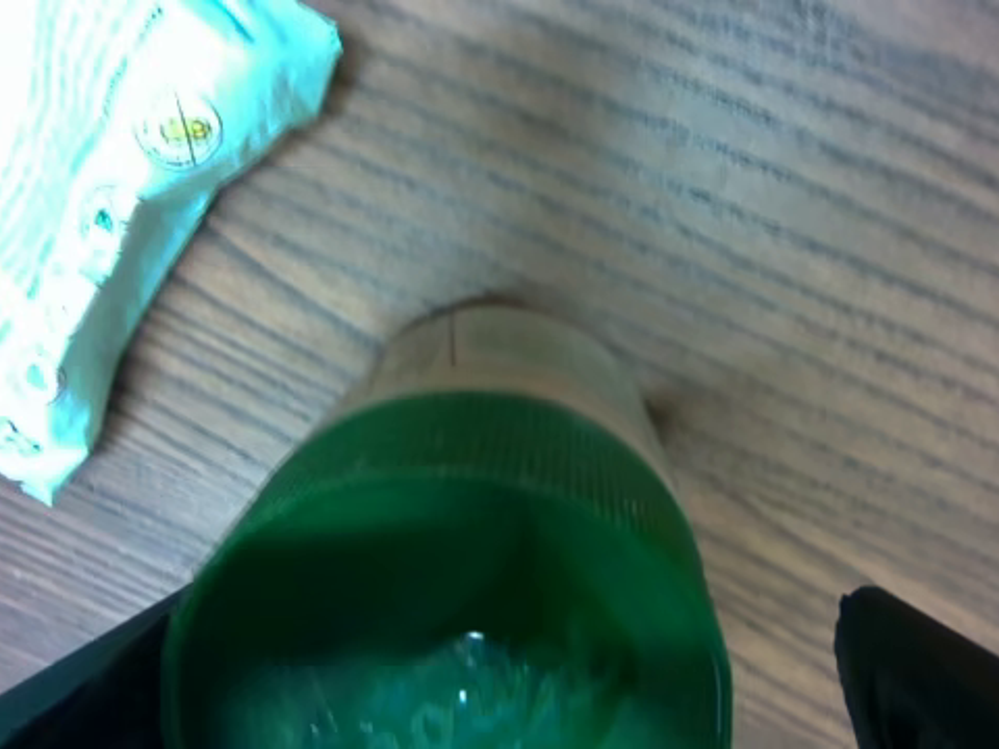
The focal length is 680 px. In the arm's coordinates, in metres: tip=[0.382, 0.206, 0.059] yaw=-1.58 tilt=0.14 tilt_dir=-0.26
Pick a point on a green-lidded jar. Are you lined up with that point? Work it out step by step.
Green-lidded jar: pixel (446, 596)
Spot straight below the gripper: (545, 440)
Offset right in the picture ~ -0.011 m
Offset up in the picture ~ 0.020 m (measured parallel to the ground, though from here the point appears below the landing spot)
Picture right, in the arm's axes = (cos(yaw), sin(yaw)) = (cos(-1.58), sin(-1.58)) = (-0.009, -1.000)
Picture up, in the arm's axes = (-sin(yaw), cos(yaw)) = (1.000, -0.009)
Move = offset right * picture right + offset up * picture up = -0.011 * (-0.009, -1.000) + 0.020 * (1.000, -0.009) = (0.020, 0.011) m
New position = tip + move = (0.382, 0.206) + (0.020, 0.011) = (0.402, 0.217) m
Length of the move = sqrt(0.020**2 + 0.011**2) = 0.023 m
Lined up (within 0.02 m)? 0.023 >= 0.02, so no
